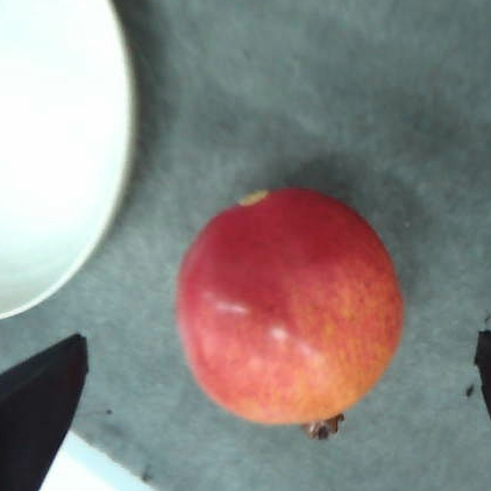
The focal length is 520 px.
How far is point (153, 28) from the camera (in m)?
0.236
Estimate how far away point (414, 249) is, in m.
0.209
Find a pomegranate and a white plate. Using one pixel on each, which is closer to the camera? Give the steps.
Pomegranate: at (289, 298), depth ≈ 15.1 cm
White plate: at (18, 108), depth ≈ 26.1 cm
Depths: 15.1 < 26.1
Answer: pomegranate
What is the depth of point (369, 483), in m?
0.225
